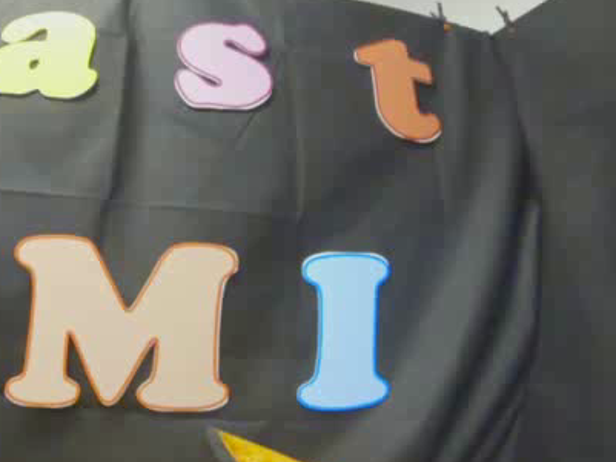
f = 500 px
Where along the depth axis is the point at (240, 323), counting from the camera (cm)? Roughly is fine. Reply in plain English.
Answer:
81 centimetres, roughly.
Of the point at (22, 17) and the point at (458, 45), which one is farther from the camera? Reply in plain English.
Answer:
The point at (458, 45) is deeper.
distance camera the point at (43, 221)
Measure in cm. Roughly is fine. Reply in plain English.
Answer:
About 75 centimetres.
